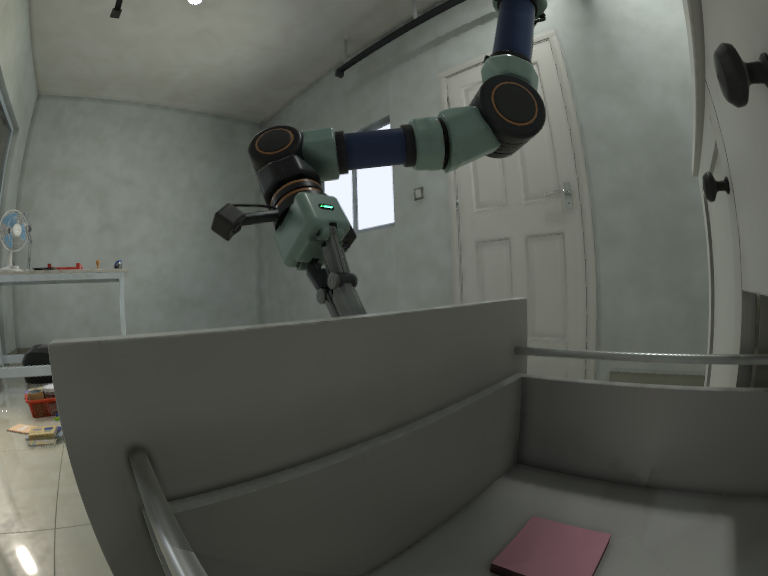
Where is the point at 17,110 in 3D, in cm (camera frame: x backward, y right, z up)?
(-175.6, -319.8, 154.9)

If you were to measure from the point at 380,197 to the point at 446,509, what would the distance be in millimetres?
2690

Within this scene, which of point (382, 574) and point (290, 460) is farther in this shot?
point (382, 574)

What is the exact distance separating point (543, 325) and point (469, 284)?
0.535m

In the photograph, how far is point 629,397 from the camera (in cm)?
30.1

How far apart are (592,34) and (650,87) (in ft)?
1.557

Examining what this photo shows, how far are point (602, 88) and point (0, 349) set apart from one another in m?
4.258

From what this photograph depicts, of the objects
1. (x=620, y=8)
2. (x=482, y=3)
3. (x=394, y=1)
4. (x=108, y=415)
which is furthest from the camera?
(x=394, y=1)

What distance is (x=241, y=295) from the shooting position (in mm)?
4110

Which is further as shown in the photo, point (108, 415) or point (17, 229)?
point (17, 229)

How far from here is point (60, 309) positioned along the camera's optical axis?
2631 mm

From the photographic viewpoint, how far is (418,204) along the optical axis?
246.2cm

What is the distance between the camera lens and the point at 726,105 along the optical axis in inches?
7.53

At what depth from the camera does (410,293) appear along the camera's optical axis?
2.541 meters

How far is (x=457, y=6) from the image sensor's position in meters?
2.093

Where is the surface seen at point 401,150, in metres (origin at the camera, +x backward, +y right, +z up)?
(-0.423, 0.021, 0.167)

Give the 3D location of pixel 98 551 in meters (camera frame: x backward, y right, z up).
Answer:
(-0.480, -0.631, -0.582)

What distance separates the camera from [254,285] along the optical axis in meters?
4.233

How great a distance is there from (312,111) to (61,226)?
288.0cm

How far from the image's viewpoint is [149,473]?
11.9 centimetres

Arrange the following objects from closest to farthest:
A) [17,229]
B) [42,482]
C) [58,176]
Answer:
[42,482], [17,229], [58,176]

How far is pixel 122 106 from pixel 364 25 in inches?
110.07

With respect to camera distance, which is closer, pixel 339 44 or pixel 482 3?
pixel 482 3
